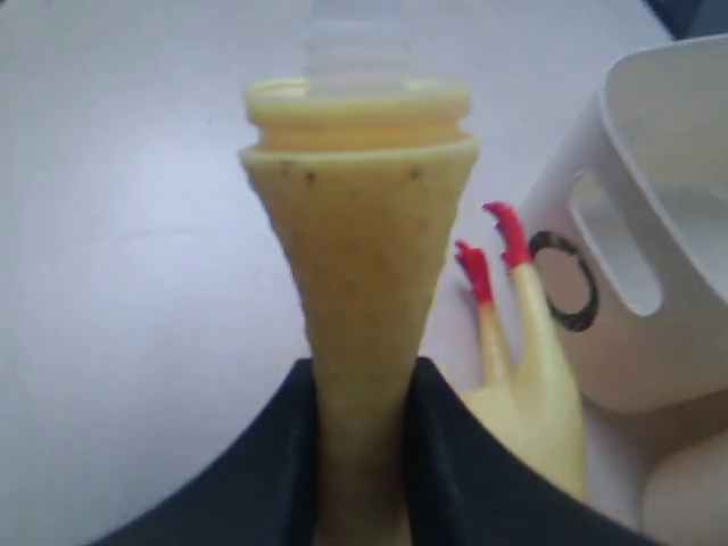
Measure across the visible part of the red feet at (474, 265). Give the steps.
True size: about 4.5 cm
Endpoints: (463, 242), (491, 300)
Size in the image = sqrt((491 - 463)^2 + (300 - 242)^2) = 64 px
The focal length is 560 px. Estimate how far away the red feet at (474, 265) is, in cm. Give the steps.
Depth = focal length * true size / size in the image = 560 * 4.5 / 64 = 39.4 cm
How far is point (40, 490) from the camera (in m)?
0.28
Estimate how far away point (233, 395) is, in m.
0.32
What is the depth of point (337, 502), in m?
0.10
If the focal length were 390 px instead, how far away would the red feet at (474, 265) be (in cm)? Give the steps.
Depth = focal length * true size / size in the image = 390 * 4.5 / 64 = 27.4 cm
